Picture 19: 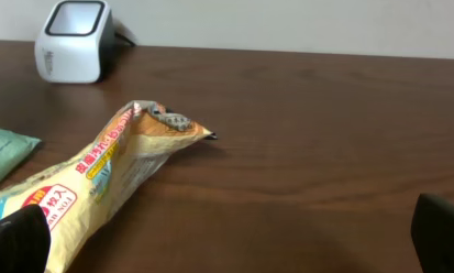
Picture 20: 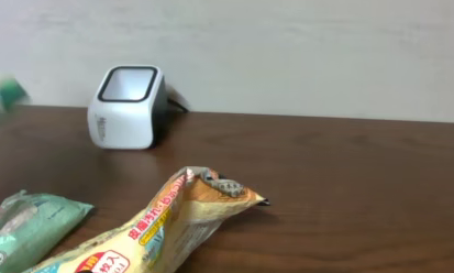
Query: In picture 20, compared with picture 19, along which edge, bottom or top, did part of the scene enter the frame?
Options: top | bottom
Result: top
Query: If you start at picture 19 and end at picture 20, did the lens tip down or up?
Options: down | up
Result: up
